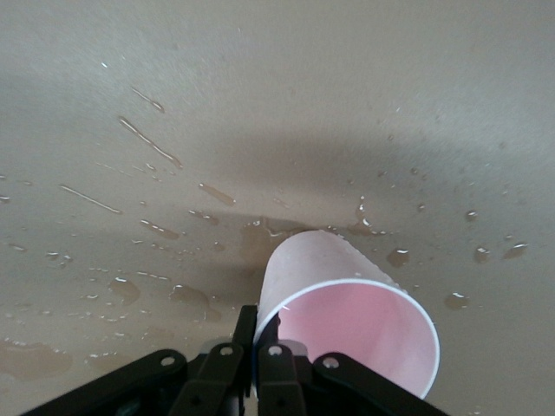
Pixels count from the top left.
1. Depth reading at the surface at [18, 340] in cm? Leave out the unit.
22.9
2. Let me know the depth of the surface at [191, 228]. I need it in cm. Leave out the unit.
21.5
3. Farther one, the surface at [455, 243] or the surface at [268, 399]?
surface at [455, 243]
4. Along the viewing direction, how far away is the surface at [227, 275] in cm? Leave out the unit.
22.6
